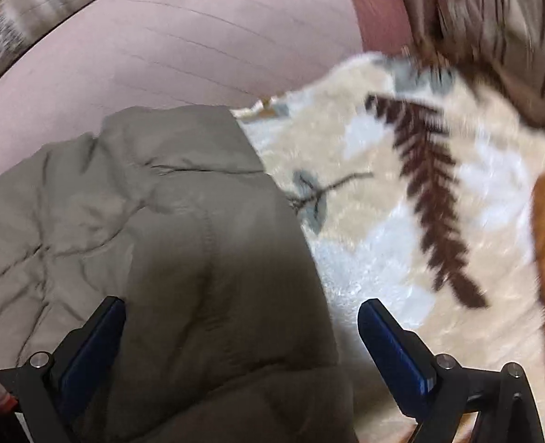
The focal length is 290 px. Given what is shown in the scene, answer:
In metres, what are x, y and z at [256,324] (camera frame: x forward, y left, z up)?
(0.111, 0.006, -0.042)

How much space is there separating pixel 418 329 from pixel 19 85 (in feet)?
1.60

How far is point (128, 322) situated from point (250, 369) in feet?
0.18

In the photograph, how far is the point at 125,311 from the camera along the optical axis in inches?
3.99

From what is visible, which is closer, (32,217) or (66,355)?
(66,355)

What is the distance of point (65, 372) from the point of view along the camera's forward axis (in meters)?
0.06

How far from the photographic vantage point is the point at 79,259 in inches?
4.68

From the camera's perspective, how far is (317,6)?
251mm

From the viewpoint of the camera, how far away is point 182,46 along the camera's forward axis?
25.2 centimetres

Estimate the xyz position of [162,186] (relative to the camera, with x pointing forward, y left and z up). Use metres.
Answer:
(0.130, 0.053, 0.017)

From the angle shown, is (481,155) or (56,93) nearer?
(481,155)

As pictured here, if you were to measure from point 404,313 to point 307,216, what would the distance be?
0.292 feet

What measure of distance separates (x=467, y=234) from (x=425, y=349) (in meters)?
0.11

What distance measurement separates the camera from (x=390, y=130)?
21.7cm

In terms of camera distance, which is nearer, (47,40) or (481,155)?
(481,155)

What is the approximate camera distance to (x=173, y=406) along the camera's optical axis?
3.47 inches

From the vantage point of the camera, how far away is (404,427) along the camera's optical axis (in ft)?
0.35

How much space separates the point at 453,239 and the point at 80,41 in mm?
415

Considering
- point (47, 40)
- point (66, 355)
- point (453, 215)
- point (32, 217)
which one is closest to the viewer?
point (66, 355)

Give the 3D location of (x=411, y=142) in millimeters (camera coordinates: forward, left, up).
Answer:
(203, -114, 62)

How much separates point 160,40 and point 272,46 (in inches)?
4.90

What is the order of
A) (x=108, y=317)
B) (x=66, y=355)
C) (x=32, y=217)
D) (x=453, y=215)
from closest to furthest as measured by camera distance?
(x=66, y=355) → (x=108, y=317) → (x=32, y=217) → (x=453, y=215)

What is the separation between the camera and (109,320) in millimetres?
88
